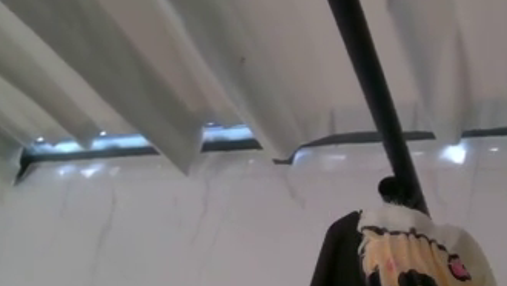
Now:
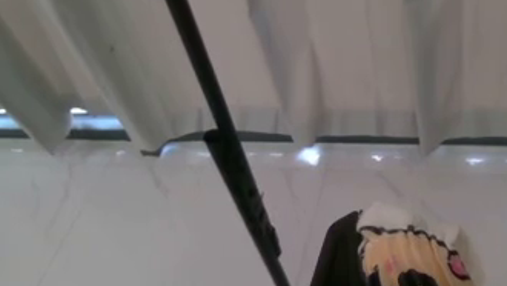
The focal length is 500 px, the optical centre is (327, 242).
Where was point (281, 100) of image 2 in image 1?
[422, 95]
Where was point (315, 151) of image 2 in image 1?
[462, 147]
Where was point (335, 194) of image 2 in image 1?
[487, 195]
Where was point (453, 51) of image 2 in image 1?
out of view
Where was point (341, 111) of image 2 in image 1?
[492, 100]
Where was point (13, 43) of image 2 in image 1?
[149, 66]
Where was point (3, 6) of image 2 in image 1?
[138, 31]
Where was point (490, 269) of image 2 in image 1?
out of view
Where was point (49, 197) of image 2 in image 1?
[191, 213]
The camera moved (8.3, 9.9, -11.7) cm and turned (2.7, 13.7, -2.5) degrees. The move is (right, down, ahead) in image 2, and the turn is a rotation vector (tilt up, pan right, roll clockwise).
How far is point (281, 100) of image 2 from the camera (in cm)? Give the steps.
Same point in image 1: (422, 95)
Lens distortion: small
Without the rotation = (422, 95) rotated by (-2.7, -13.7, 2.5) degrees = (307, 124)
Shift in x = 307 - 281 = 26 px
Pixels from centre = 307 - 327 = -20 px
Depth = (focal length * move right - pixels from centre * move ahead) / shift = (500 * 8.3 - (-20) * (-11.7)) / 26 = (4150 - 234) / 26 = 3916 / 26 = 150.6 cm
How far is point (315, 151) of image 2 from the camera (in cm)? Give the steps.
Same point in image 1: (462, 147)
Lens distortion: small
Without the rotation = (462, 147) rotated by (-2.7, -13.7, 2.5) degrees = (342, 177)
Shift in x = 342 - 315 = 27 px
Pixels from centre = 342 - 327 = 15 px
Depth = (focal length * move right - pixels from centre * move ahead) / shift = (500 * 8.3 - 15 * (-11.7)) / 27 = (4150 - (-175.5)) / 27 = 4325.5 / 27 = 160.2 cm
